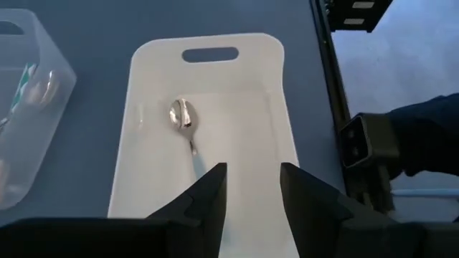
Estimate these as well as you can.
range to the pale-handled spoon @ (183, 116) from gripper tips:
0.171 meters
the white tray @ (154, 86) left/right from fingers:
0.093 meters to the left
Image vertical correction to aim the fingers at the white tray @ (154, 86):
Up
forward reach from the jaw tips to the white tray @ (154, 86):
0.154 meters
